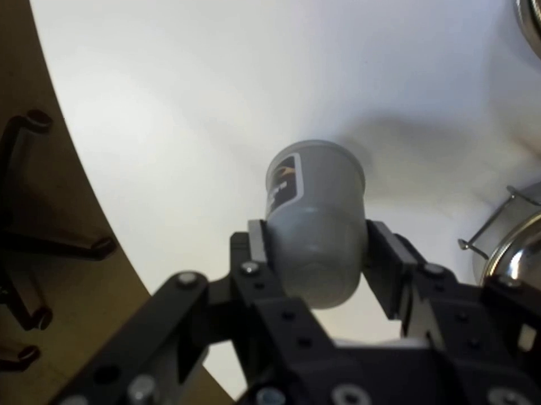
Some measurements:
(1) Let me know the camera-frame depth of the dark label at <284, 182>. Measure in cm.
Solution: The depth is 17.3 cm.
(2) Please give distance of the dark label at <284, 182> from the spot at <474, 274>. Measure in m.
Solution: My estimate is 0.138 m.
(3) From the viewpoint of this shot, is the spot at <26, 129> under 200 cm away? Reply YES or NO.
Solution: YES.
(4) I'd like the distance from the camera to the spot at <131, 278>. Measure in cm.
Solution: It's 130.3 cm away.
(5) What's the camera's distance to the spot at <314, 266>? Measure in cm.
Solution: It's about 14.3 cm away.
